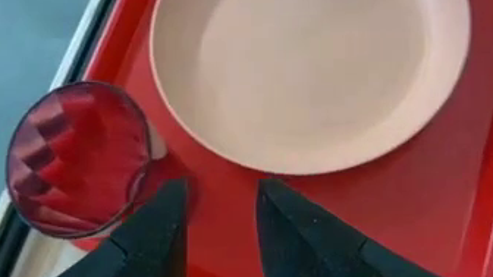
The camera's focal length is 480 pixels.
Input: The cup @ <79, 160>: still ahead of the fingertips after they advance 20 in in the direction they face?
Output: No.
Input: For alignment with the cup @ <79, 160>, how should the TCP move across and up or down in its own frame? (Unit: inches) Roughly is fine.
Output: Left 3 in; down 3 in.
